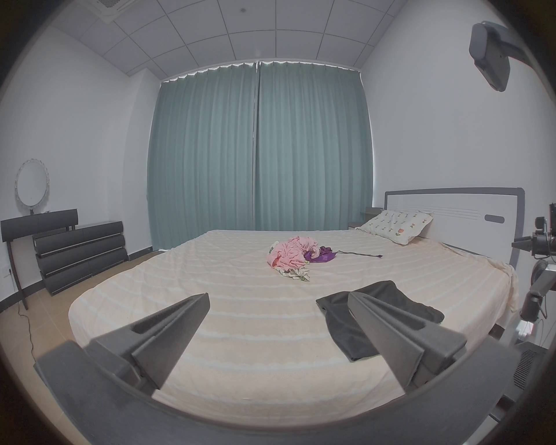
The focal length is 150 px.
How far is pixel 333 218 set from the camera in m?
1.90

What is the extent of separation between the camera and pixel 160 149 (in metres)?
1.74

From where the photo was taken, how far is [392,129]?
4.240ft

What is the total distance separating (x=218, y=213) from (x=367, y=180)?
2.05m

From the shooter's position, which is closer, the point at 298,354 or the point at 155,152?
the point at 298,354

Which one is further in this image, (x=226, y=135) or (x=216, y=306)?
(x=226, y=135)

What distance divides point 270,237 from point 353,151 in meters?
1.62

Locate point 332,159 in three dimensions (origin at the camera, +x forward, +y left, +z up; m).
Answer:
(1.799, -0.715, 0.815)

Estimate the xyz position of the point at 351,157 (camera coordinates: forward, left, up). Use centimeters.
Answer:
(179.8, -98.8, 87.8)

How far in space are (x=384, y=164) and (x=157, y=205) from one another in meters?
3.14

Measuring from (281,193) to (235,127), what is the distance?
3.520ft

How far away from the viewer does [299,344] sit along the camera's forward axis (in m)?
0.27

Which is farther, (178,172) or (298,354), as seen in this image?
(178,172)

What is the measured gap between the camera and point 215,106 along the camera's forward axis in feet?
5.49

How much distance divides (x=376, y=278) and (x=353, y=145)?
189.3 centimetres

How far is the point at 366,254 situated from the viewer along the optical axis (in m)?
0.80

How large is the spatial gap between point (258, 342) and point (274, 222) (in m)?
1.64

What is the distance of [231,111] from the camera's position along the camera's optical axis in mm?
1692

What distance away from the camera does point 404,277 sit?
0.50m

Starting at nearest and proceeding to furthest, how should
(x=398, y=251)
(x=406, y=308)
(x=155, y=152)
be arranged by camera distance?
(x=406, y=308) → (x=398, y=251) → (x=155, y=152)

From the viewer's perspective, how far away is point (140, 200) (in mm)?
1680

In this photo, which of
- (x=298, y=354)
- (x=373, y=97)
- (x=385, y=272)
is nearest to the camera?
(x=298, y=354)

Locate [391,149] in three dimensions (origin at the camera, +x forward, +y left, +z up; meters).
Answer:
(1.382, -1.327, 0.857)
